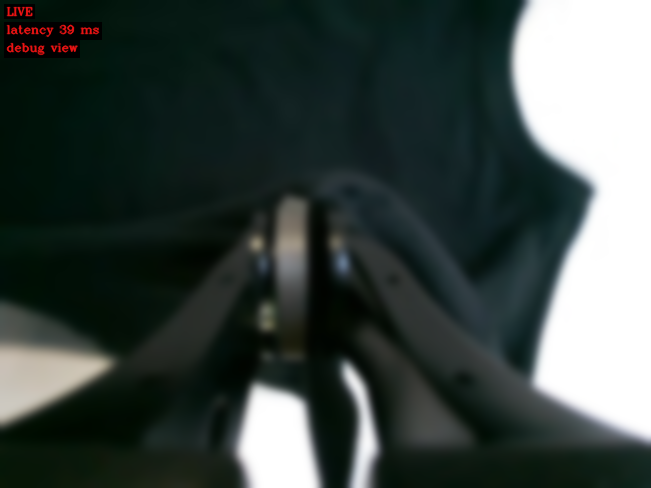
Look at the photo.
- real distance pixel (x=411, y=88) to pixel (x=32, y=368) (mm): 351
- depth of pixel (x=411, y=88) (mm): 286
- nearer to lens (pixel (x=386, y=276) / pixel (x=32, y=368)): pixel (x=386, y=276)
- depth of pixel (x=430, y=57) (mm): 292
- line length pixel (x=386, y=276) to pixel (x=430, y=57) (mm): 267
